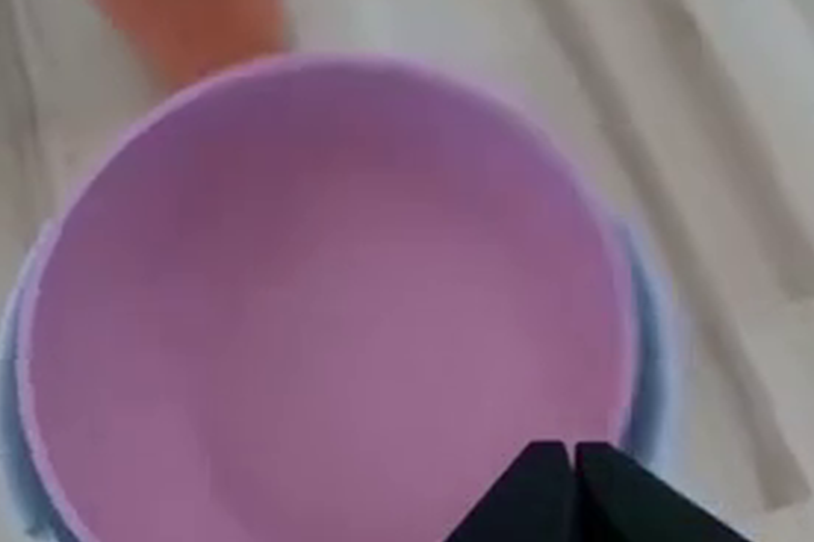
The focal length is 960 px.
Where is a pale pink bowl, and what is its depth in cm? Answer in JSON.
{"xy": [319, 340], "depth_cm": 29.0}
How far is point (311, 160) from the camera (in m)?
0.274
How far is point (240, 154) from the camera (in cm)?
26.6
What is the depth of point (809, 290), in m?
0.369
